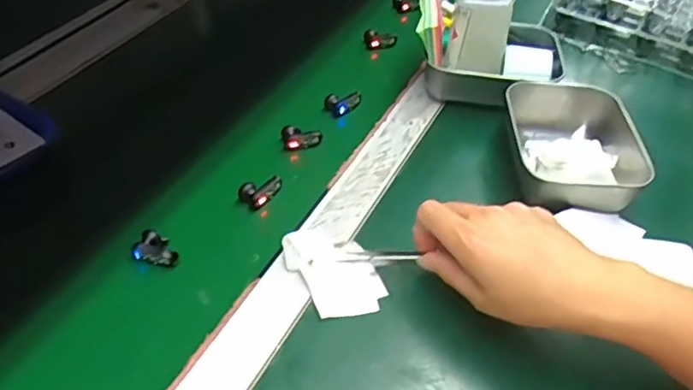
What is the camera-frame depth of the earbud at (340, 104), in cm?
57.9
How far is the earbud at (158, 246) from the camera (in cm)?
43.9
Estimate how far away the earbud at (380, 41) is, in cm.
65.7
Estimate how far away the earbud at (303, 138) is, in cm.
53.9
